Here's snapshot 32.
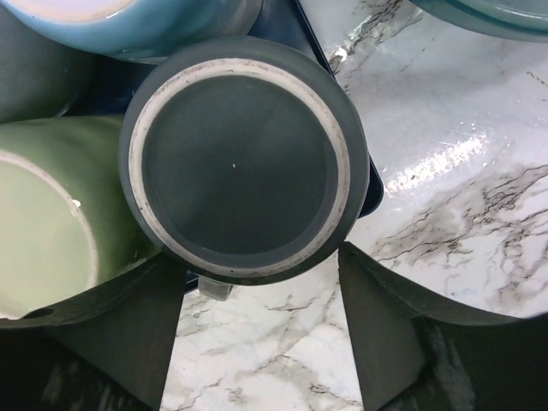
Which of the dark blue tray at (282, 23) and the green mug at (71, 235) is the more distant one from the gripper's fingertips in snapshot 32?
dark blue tray

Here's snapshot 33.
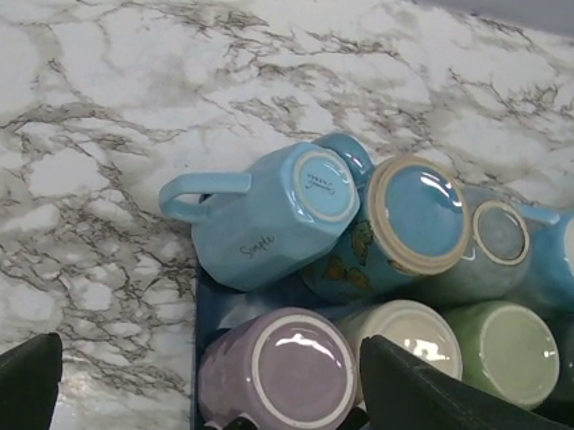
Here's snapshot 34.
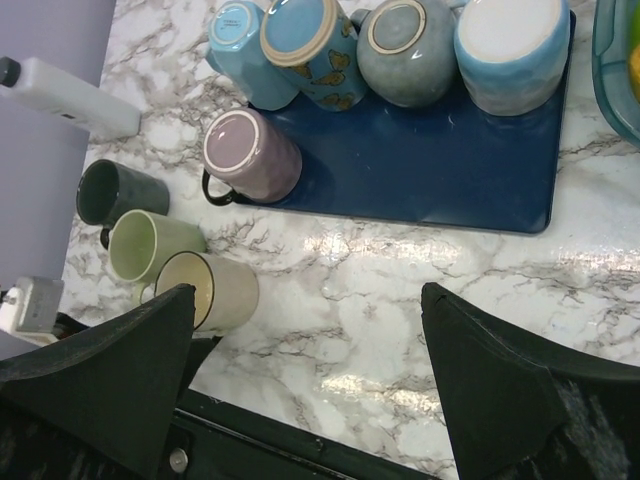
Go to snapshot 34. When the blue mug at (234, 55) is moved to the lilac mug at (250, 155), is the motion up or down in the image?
down

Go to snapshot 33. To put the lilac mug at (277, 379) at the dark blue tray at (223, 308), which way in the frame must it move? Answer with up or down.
up

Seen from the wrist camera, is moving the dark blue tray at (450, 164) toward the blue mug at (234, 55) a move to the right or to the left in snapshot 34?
left

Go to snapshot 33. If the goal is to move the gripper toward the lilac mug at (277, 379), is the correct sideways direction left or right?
right

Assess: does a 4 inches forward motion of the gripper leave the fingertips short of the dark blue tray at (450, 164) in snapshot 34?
Yep

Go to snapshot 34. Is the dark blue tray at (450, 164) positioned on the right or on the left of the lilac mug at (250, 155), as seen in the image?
right

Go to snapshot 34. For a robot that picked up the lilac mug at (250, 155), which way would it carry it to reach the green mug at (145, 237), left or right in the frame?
left

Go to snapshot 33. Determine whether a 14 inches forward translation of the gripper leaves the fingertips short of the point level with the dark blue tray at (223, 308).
Nope

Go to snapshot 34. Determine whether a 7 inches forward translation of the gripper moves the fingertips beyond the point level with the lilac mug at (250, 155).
Nope

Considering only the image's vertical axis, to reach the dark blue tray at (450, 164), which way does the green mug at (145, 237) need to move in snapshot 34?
up

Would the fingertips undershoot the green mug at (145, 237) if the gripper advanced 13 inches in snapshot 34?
Nope

